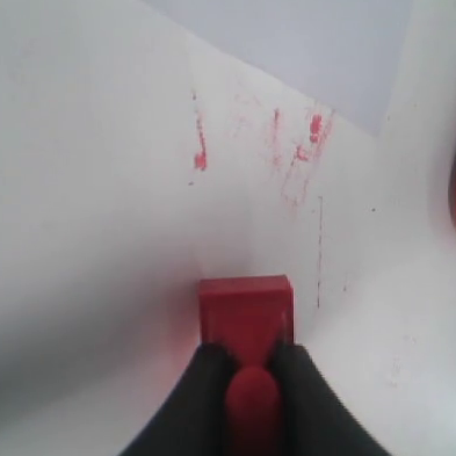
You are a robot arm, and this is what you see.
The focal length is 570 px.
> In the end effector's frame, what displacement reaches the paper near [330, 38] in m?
To land the fingertips on the paper near [330, 38], translate the gripper 0.023 m right, 0.067 m up and 0.066 m forward.
